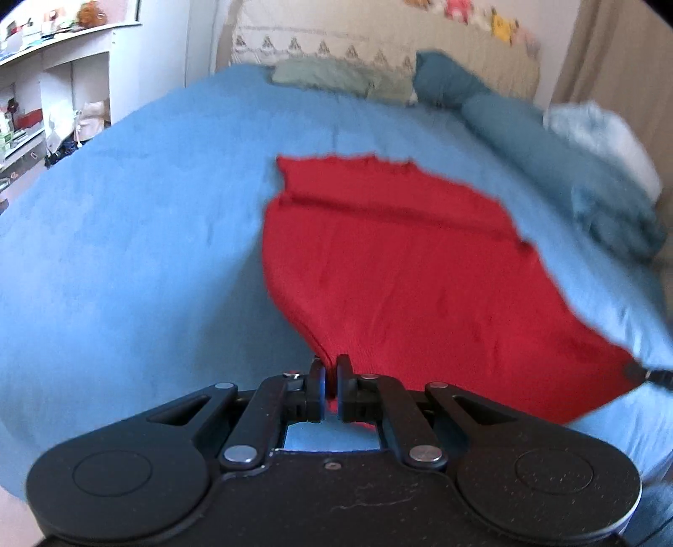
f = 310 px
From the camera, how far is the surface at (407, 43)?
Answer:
The depth at the surface at (407, 43) is 48.4 in.
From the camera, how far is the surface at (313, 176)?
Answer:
The depth at the surface at (313, 176) is 19.0 in.
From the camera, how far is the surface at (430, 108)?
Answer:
The depth at the surface at (430, 108) is 48.3 in.
